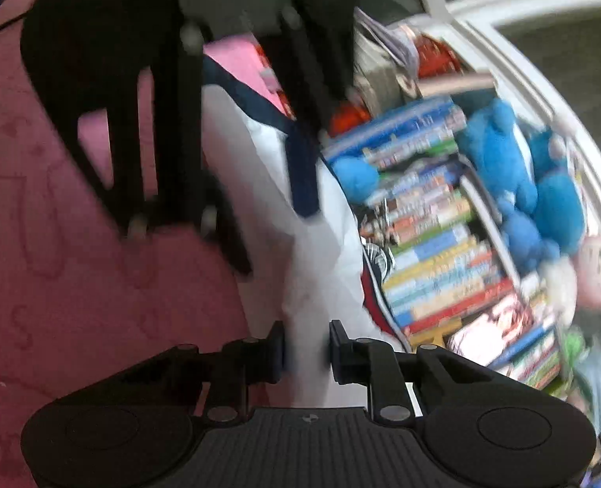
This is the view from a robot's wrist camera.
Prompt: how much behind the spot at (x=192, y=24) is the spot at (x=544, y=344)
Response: 11.0 inches.

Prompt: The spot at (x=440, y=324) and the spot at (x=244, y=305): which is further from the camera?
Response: The spot at (x=440, y=324).

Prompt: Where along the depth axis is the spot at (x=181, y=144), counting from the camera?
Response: 3.3 inches.

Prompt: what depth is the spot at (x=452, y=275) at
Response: 16.6 inches.

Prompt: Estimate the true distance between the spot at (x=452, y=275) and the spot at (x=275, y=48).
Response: 16.7 inches.

